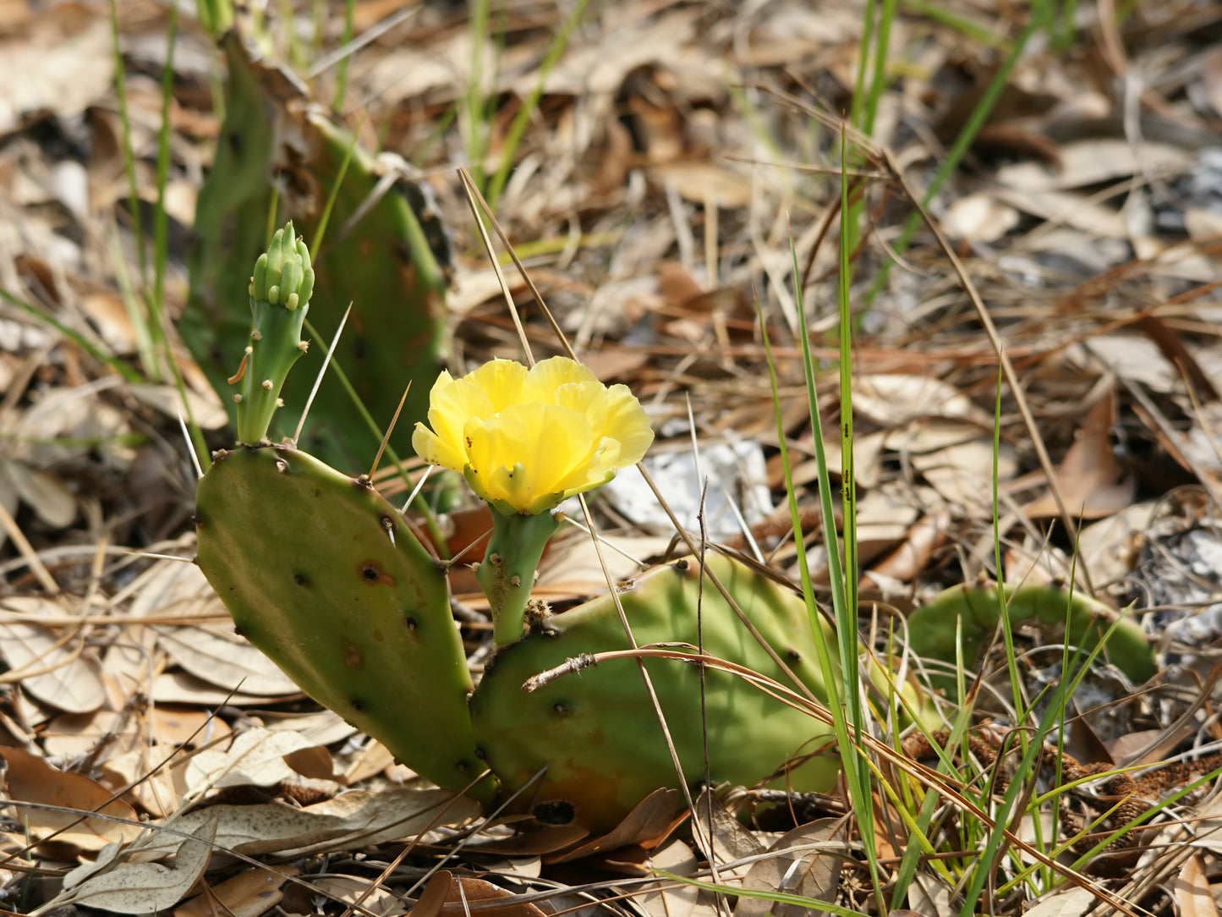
How far does the curled dry leaf at x=324, y=821 extend at its longest?
Answer: 9.2 cm
Kindly provide the distance between the yellow cactus flower at x=532, y=431 and the green flower bud at x=274, y=330.
Answer: 7.3 cm
Longest visible extent of the green flower bud at x=274, y=330?
Answer: 5.4 cm
